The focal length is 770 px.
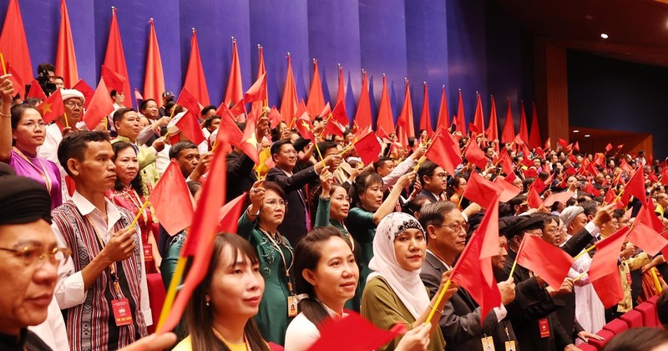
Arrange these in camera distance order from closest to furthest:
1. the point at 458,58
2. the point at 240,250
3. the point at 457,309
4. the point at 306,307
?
the point at 240,250 → the point at 306,307 → the point at 457,309 → the point at 458,58

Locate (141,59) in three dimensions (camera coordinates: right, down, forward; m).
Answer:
(-1.76, -1.06, 7.08)

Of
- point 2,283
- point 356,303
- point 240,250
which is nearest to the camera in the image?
point 2,283

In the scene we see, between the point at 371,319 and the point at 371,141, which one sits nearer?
the point at 371,319

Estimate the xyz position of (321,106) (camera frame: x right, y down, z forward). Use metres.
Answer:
(-0.15, -0.82, 9.22)

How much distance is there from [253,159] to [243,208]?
0.36 meters

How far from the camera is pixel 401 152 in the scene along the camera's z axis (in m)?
7.17

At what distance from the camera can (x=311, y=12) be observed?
976 cm

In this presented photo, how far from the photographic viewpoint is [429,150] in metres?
4.32

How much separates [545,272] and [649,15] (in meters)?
11.8

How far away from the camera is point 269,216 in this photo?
3.08 m

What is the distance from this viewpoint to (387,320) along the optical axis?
92.4 inches

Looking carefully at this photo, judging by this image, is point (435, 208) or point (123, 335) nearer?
point (123, 335)

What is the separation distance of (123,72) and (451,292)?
5.17 m

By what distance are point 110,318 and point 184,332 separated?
345 millimetres

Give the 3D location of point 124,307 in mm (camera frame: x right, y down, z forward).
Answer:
(-579, 366, 2145)

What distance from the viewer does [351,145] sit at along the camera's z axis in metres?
4.62

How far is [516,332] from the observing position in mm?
3225

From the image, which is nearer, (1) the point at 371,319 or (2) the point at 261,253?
(1) the point at 371,319

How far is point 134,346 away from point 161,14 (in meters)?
6.74

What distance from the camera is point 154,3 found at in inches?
285

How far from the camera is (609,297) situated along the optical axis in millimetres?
3025

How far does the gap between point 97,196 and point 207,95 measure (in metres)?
5.40
